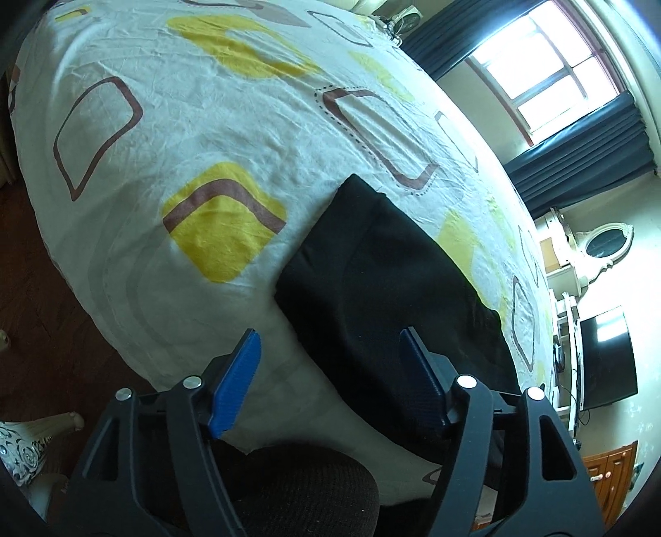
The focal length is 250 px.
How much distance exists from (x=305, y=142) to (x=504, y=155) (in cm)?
329.8

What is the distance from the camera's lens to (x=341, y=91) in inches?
13.43

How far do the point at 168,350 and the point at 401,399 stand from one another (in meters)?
0.176

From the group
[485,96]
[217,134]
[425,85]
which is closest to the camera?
[217,134]

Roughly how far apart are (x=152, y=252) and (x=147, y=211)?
0.094 feet

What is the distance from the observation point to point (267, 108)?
0.230 metres

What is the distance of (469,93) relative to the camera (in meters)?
2.110

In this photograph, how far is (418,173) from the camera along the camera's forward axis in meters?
0.371

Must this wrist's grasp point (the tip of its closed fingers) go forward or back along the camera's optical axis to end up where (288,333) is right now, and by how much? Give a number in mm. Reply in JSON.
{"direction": "forward", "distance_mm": 34}

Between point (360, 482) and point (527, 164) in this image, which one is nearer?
point (360, 482)

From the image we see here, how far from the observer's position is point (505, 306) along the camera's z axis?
42.9cm

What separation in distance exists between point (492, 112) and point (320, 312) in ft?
10.874

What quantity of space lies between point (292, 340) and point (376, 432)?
12.0 cm

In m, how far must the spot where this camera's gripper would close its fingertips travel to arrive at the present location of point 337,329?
0.022

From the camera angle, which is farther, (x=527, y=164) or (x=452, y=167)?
(x=527, y=164)

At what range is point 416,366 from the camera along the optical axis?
8.6cm

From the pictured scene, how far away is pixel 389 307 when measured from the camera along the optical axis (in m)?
0.191

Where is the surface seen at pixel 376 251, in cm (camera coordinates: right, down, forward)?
(3.9, -1.2, 21.1)

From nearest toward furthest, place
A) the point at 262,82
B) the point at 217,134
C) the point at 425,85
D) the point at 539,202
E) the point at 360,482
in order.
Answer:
the point at 360,482 → the point at 217,134 → the point at 262,82 → the point at 425,85 → the point at 539,202

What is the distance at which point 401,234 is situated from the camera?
23.2 cm

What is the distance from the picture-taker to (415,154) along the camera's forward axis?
0.398m

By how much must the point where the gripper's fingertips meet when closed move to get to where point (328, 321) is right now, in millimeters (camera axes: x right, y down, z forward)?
(-1, -2, 21)

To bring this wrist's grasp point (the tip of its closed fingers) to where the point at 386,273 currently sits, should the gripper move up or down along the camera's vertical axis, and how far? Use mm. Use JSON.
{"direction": "up", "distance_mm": 29}

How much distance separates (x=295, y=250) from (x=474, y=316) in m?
0.239

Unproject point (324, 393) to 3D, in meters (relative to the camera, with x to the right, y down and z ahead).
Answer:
(-0.004, 0.094, 0.172)

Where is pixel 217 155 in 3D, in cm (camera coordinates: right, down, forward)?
(-9.0, -8.9, 17.7)

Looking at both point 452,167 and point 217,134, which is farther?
point 452,167
